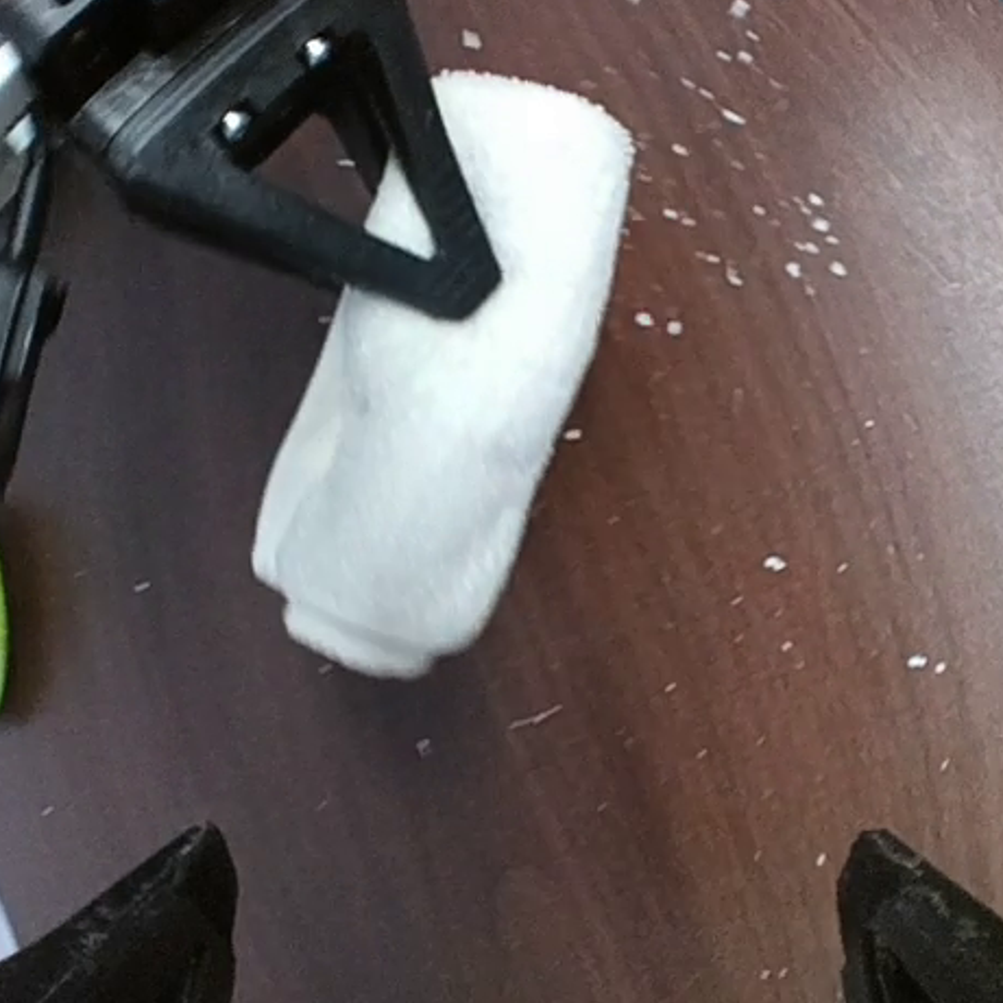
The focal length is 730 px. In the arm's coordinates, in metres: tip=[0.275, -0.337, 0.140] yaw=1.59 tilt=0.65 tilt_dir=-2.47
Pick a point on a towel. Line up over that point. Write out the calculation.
Towel: pixel (415, 450)
Spot straight below the gripper: (712, 713)
Gap right in the picture: about -0.043 m
Gap up in the picture: about 0.068 m
Picture right, in the arm's axes = (cos(yaw), sin(yaw)) = (cos(1.59), sin(1.59)) = (-0.019, 1.000)
Picture up, in the arm's axes = (-sin(yaw), cos(yaw)) = (-1.000, -0.019)
Move = gap right * picture right + gap up * picture up = -0.043 * (-0.019, 1.000) + 0.068 * (-1.000, -0.019) = (-0.067, -0.044) m
New position = tip + move = (0.275, -0.337) + (-0.067, -0.044) = (0.208, -0.381) m
Length of the move = sqrt((-0.067)^2 + (-0.044)^2) = 0.080 m
Lined up already (within 0.02 m)? 0.080 >= 0.02, so no
